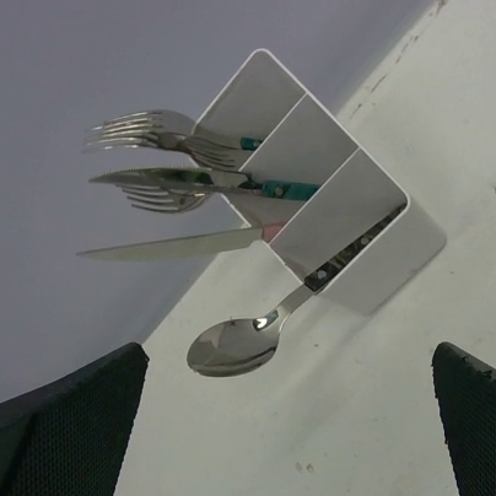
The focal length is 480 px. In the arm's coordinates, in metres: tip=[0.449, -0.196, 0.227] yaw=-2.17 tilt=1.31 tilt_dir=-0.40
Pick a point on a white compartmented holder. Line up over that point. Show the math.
White compartmented holder: at (265, 104)
Spot straight below the gripper: (489, 439)
Gap right in the image ~ -0.095 m
Gap up in the image ~ 0.240 m
Image right, in the arm's axes = (cos(yaw), sin(yaw)) = (cos(-2.17), sin(-2.17)) = (-0.564, -0.826)
Image up, in the arm's axes = (-sin(yaw), cos(yaw)) = (0.826, -0.564)
Move = gap right * image right + gap up * image up = -0.095 * (-0.564, -0.826) + 0.240 * (0.826, -0.564) = (0.252, -0.057) m
New position = tip + move = (0.449, -0.196) + (0.252, -0.057) = (0.701, -0.253) m
Distance to move = sqrt(0.252**2 + (-0.057)**2) = 0.258 m
Lined up already (within 0.02 m)? 0.258 >= 0.02, so no
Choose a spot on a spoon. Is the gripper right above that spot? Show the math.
Spoon: at (235, 346)
Spot straight below the gripper: (489, 439)
Gap right in the image ~ -0.103 m
Gap up in the image ~ 0.050 m
Image right, in the arm's axes = (cos(yaw), sin(yaw)) = (cos(-2.17), sin(-2.17)) = (-0.564, -0.826)
Image up, in the arm's axes = (-sin(yaw), cos(yaw)) = (0.826, -0.564)
Move = gap right * image right + gap up * image up = -0.103 * (-0.564, -0.826) + 0.050 * (0.826, -0.564) = (0.099, 0.057) m
New position = tip + move = (0.449, -0.196) + (0.099, 0.057) = (0.548, -0.139) m
Distance to move = sqrt(0.099**2 + 0.057**2) = 0.114 m
Lined up (within 0.02 m)? 0.114 >= 0.02, so no
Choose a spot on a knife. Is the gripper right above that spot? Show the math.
Knife: at (219, 242)
Spot straight below the gripper: (489, 439)
Gap right in the image ~ -0.124 m
Gap up in the image ~ 0.126 m
Image right, in the arm's axes = (cos(yaw), sin(yaw)) = (cos(-2.17), sin(-2.17)) = (-0.564, -0.826)
Image up, in the arm's axes = (-sin(yaw), cos(yaw)) = (0.826, -0.564)
Move = gap right * image right + gap up * image up = -0.124 * (-0.564, -0.826) + 0.126 * (0.826, -0.564) = (0.174, 0.031) m
New position = tip + move = (0.449, -0.196) + (0.174, 0.031) = (0.623, -0.165) m
Distance to move = sqrt(0.174**2 + 0.031**2) = 0.177 m
Lined up (within 0.02 m)? 0.177 >= 0.02, so no
